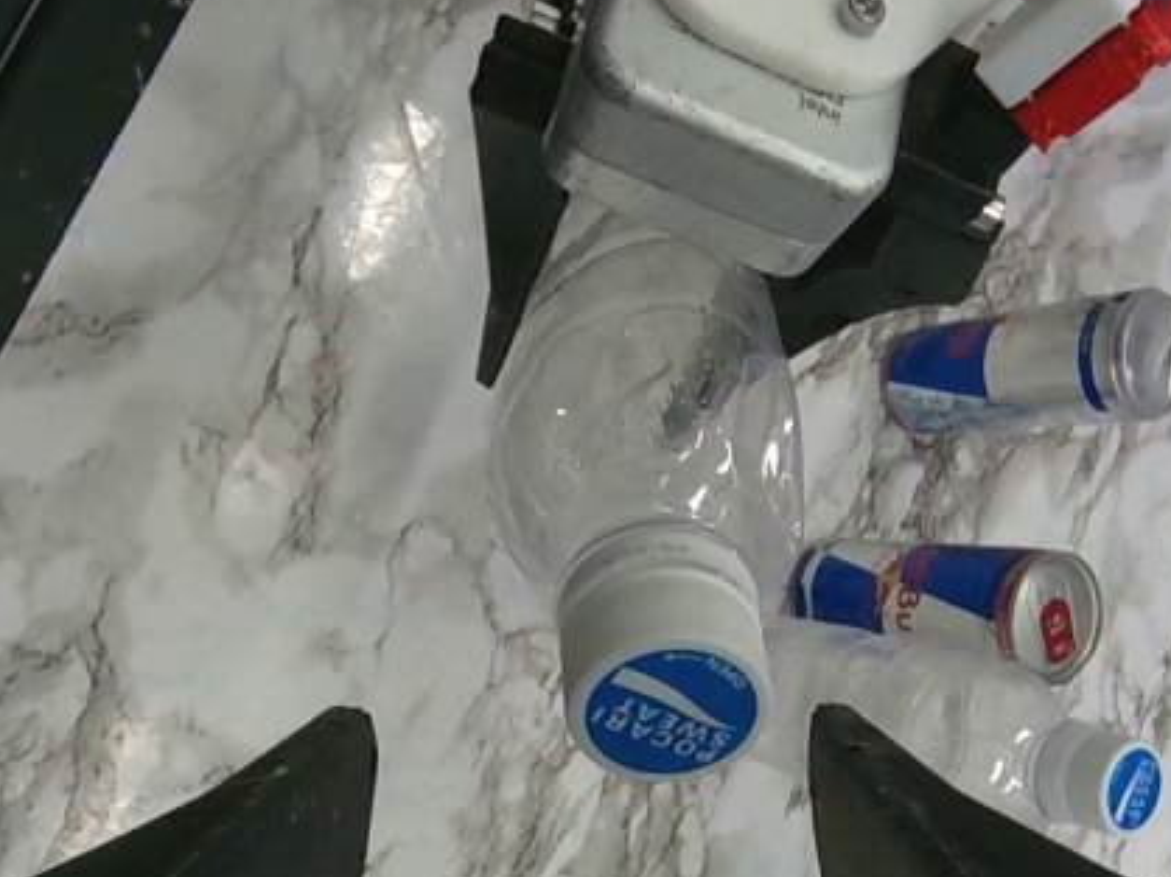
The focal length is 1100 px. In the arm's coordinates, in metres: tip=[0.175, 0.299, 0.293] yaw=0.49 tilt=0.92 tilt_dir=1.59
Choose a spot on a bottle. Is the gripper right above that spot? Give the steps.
Bottle: at (645, 483)
Where the gripper would land: (580, 731)
Offset right in the image ≈ 0.018 m
Offset up in the image ≈ 0.034 m
Image right, in the arm's axes = (cos(yaw), sin(yaw)) = (cos(0.49), sin(0.49)) = (0.882, 0.471)
Image up, in the arm's axes = (-sin(yaw), cos(yaw)) = (-0.471, 0.882)
Move = offset right × image right + offset up × image up = 0.018 × (0.882, 0.471) + 0.034 × (-0.471, 0.882) = (0.000, 0.038) m
New position = tip + move = (0.175, 0.299) + (0.000, 0.038) = (0.175, 0.337) m
Length of the move = √(0.000² + 0.038²) = 0.038 m
Lined up (within 0.02 m)? 0.038 ≥ 0.02, so no
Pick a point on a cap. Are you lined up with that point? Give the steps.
Cap: at (659, 617)
Where the gripper would land: (580, 731)
Offset right in the image ≈ 0.005 m
Offset up in the image ≈ 0.016 m
Image right, in the arm's axes = (cos(yaw), sin(yaw)) = (cos(0.49), sin(0.49)) = (0.882, 0.471)
Image up, in the arm's axes = (-sin(yaw), cos(yaw)) = (-0.471, 0.882)
Move = offset right × image right + offset up × image up = 0.005 × (0.882, 0.471) + 0.016 × (-0.471, 0.882) = (-0.003, 0.016) m
New position = tip + move = (0.175, 0.299) + (-0.003, 0.016) = (0.172, 0.315) m
Length of the move = √((-0.003)² + 0.016²) = 0.016 m
Lined up (within 0.02 m)? 0.016 < 0.02, so yes
